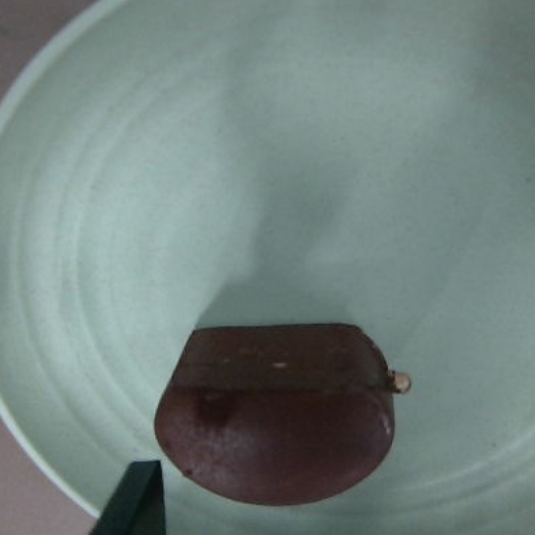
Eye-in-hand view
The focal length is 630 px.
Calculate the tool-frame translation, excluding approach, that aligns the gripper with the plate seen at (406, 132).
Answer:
14 millimetres right, 86 millimetres up
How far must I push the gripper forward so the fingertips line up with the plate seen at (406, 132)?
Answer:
6 millimetres
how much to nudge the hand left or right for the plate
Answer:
14 millimetres right
